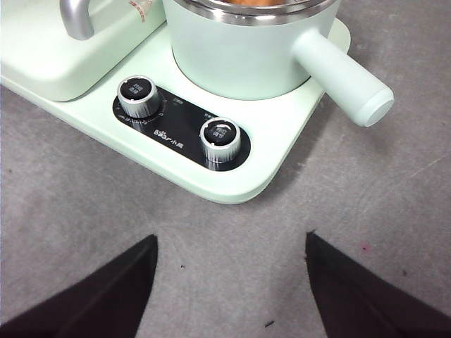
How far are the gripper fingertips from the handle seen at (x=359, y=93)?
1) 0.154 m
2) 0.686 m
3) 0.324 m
1) 0.154 m
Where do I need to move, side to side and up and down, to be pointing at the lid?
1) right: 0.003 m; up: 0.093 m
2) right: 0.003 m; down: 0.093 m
1) right: 0.003 m; up: 0.093 m
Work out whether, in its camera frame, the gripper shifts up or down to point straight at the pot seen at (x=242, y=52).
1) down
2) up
2) up
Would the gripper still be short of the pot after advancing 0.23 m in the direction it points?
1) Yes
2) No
2) No
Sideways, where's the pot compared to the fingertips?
Right: 0.008 m.
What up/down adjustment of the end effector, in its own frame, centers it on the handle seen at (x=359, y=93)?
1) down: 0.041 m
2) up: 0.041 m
2) up: 0.041 m
